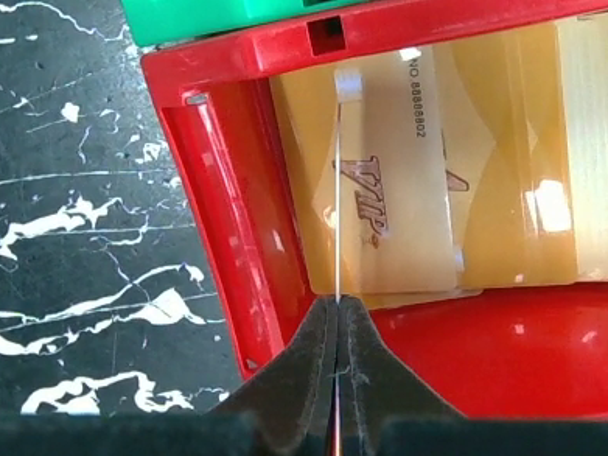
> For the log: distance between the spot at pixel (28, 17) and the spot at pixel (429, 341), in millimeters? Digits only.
172
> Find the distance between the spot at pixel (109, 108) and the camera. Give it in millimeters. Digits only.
214
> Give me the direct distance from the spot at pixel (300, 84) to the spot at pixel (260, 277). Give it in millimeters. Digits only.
64
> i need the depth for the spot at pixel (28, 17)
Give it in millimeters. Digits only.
206
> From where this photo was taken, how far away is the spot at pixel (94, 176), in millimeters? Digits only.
224
